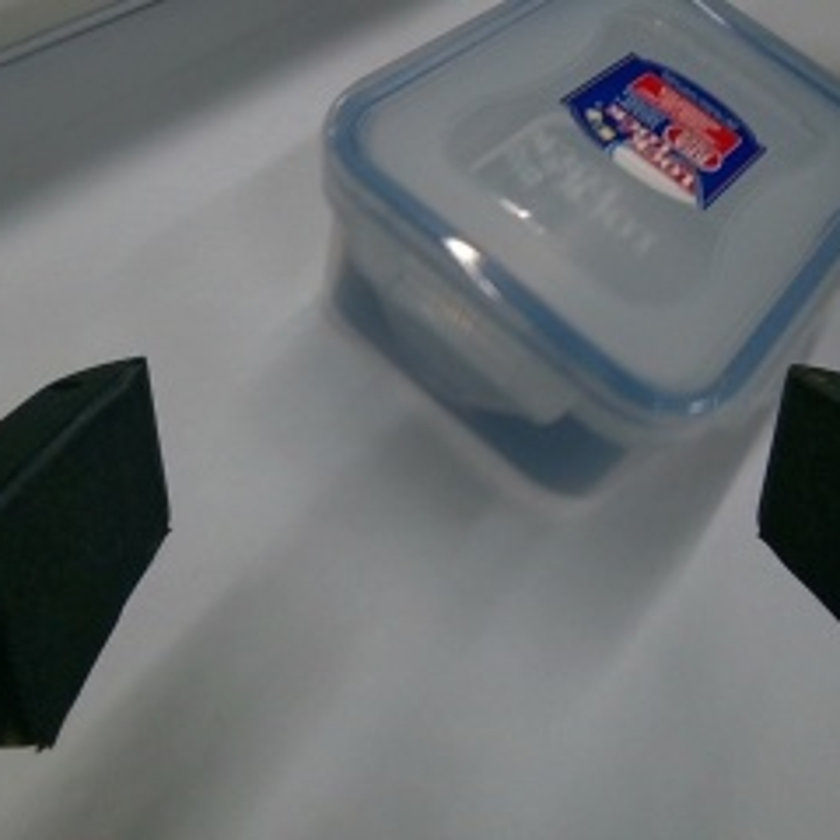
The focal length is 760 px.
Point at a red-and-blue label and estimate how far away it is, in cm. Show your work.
Position in the image: (673, 134)
Endpoints: (602, 73), (730, 187)
Apparent span = √((730 − 602)² + (187 − 73)²) = 171 px
Physical span ≈ 3.6 cm
Depth = focal length × physical span / apparent span = 760 × 3.6 / 171 = 16.0 cm
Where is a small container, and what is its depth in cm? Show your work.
Position in the image: (610, 180)
Endpoints: (386, 70), (796, 356)
Apparent span = √((796 − 386)² + (356 − 70)²) = 500 px
Physical span ≈ 9.5 cm
Depth = focal length × physical span / apparent span = 760 × 9.5 / 500 = 14.4 cm
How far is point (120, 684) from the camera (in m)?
0.130
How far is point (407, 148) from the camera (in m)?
0.136
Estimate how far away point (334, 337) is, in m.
0.176
